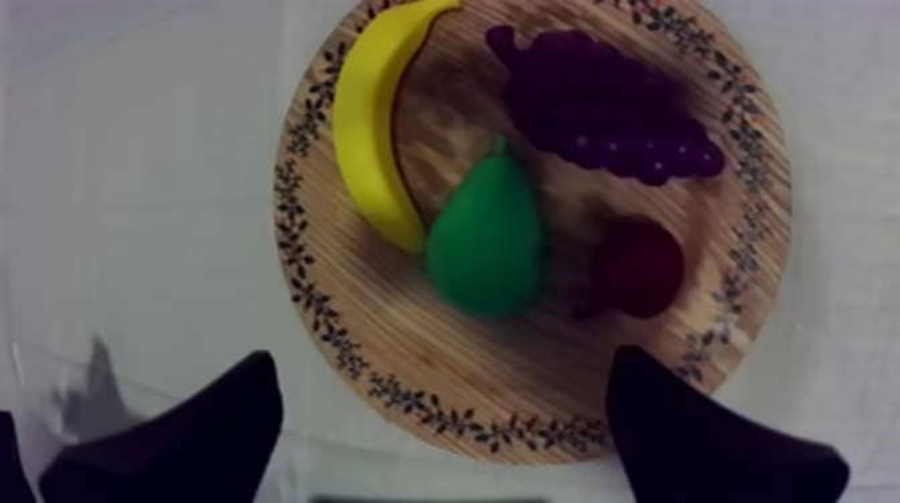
A gripper closing on the pear needs an opening of about 56 millimeters.
Between the pear and the board, the nearer to the camera turns out to be the pear.
